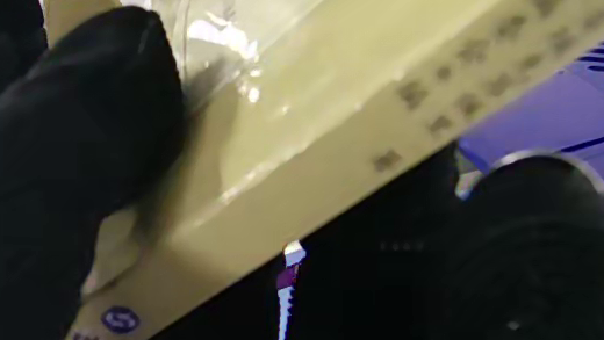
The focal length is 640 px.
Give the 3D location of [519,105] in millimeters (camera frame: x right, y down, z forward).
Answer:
(88, -26, 282)

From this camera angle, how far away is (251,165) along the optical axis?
8.1 cm

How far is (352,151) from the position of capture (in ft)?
0.253

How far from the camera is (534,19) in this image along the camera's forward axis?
0.232ft

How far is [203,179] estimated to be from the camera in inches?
3.42

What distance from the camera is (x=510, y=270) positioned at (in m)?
0.074

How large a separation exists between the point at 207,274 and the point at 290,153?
0.074 feet

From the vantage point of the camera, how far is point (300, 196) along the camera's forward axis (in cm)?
8.1

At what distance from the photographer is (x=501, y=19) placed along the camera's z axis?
7.0 centimetres

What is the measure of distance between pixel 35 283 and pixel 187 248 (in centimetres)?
2.7

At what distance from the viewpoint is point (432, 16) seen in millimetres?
76

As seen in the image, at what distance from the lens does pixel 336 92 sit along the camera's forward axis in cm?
7.9

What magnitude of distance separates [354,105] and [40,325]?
0.138ft

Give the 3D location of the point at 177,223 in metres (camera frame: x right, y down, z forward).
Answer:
(-0.017, 0.007, 0.084)

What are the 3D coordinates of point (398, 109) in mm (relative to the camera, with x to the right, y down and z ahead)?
(10, -7, 75)
